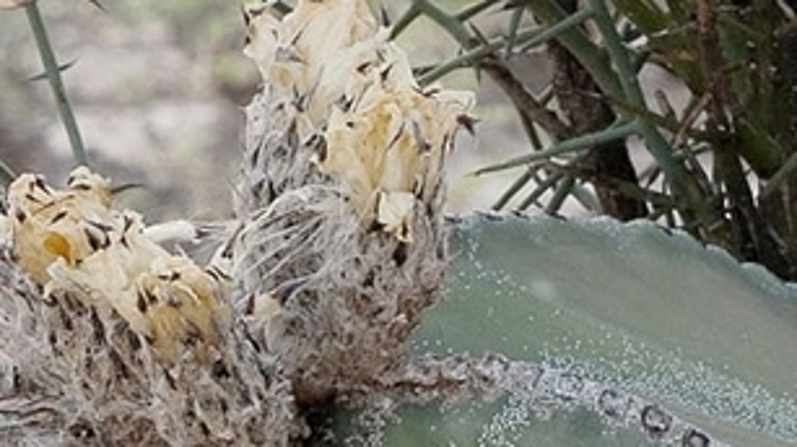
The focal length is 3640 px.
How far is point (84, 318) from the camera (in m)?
0.392
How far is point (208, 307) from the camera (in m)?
0.389
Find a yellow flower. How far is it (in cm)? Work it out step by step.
Pixel: (112, 263)
Edge pixels: (9, 193), (219, 333)
Size in pixels = √((219 - 9)² + (333 - 193)²) = 252 px
Actual size ≈ 2.7 cm
Depth = focal length · actual size / size in pixels = 3640 · 2.7 / 252 = 39.0 cm
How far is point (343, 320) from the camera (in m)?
0.403
